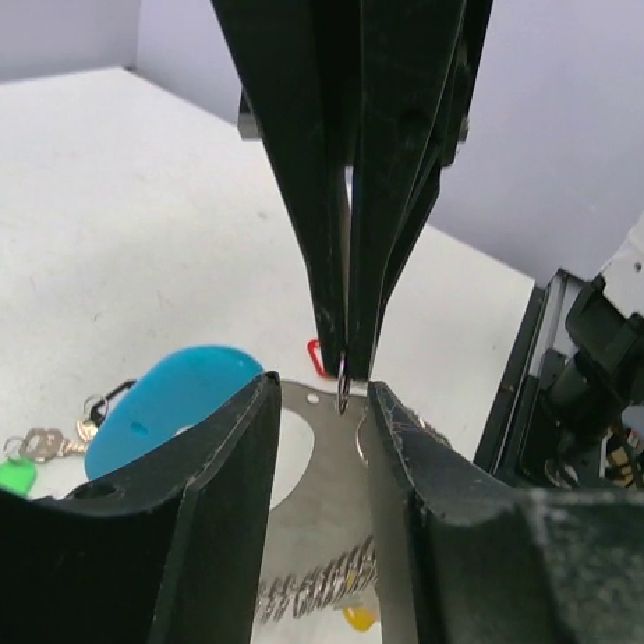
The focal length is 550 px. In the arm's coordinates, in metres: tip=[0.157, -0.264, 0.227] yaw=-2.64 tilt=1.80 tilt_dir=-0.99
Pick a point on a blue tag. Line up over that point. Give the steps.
Blue tag: pixel (188, 386)
Where the gripper would land: below the image
Gap right in the image ~ -0.037 m
Gap up in the image ~ 0.030 m
Image right, in the arm's axes = (cos(yaw), sin(yaw)) = (cos(-2.64), sin(-2.64)) = (-0.877, -0.481)
Image up, in the arm's axes = (-sin(yaw), cos(yaw)) = (0.481, -0.877)
Move = gap right * image right + gap up * image up = -0.037 * (-0.877, -0.481) + 0.030 * (0.481, -0.877) = (0.047, -0.009) m
Target = tip + move = (0.157, -0.264) + (0.047, -0.009) = (0.204, -0.273) m
Length of the move = sqrt(0.047**2 + (-0.009)**2) = 0.048 m
Lined up to begin with (within 0.02 m)? 0.048 >= 0.02, so no
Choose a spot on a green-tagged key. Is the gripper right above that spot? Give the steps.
Green-tagged key: pixel (14, 474)
Where the gripper would land: below the image
Gap right in the image ~ -0.131 m
Gap up in the image ~ 0.092 m
Image right, in the arm's axes = (cos(yaw), sin(yaw)) = (cos(-2.64), sin(-2.64)) = (-0.877, -0.481)
Image up, in the arm's axes = (-sin(yaw), cos(yaw)) = (0.481, -0.877)
Move = gap right * image right + gap up * image up = -0.131 * (-0.877, -0.481) + 0.092 * (0.481, -0.877) = (0.159, -0.018) m
Target = tip + move = (0.157, -0.264) + (0.159, -0.018) = (0.316, -0.282) m
Length of the move = sqrt(0.159**2 + (-0.018)**2) = 0.160 m
Lined up (within 0.02 m)? 0.160 >= 0.02, so no
